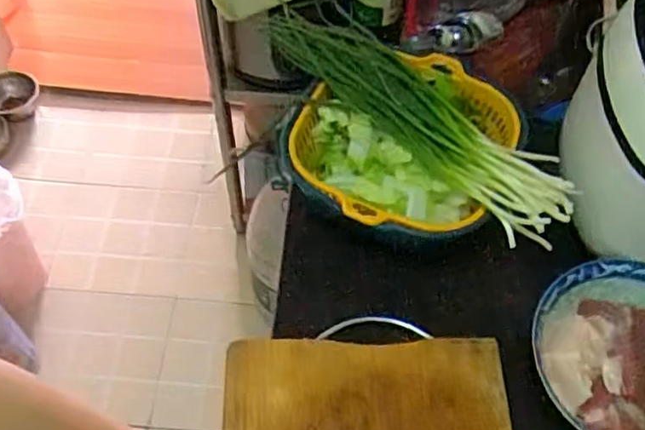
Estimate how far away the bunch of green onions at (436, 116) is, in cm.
58.5
